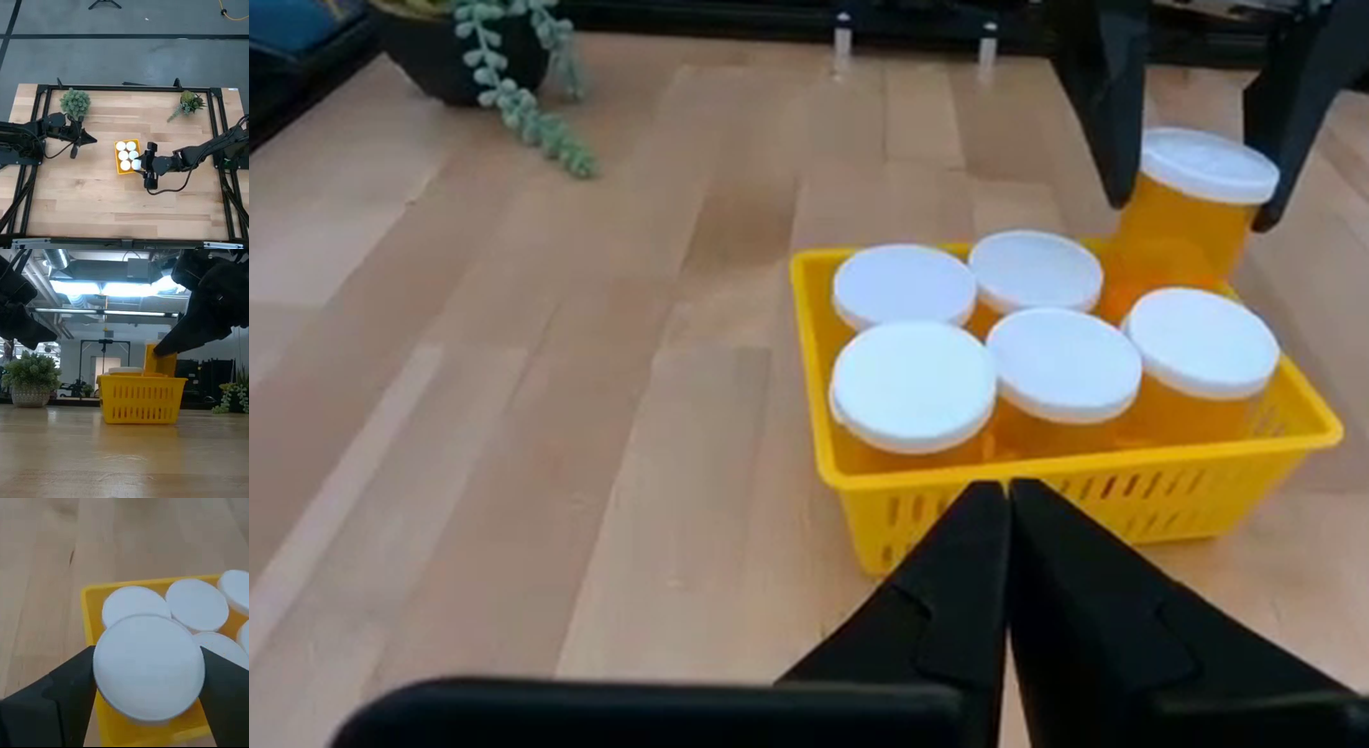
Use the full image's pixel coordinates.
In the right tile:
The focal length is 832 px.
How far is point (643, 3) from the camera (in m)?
0.606
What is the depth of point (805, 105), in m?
0.530
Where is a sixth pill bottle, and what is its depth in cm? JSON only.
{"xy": [1201, 223], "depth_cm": 26.3}
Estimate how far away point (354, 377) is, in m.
0.311
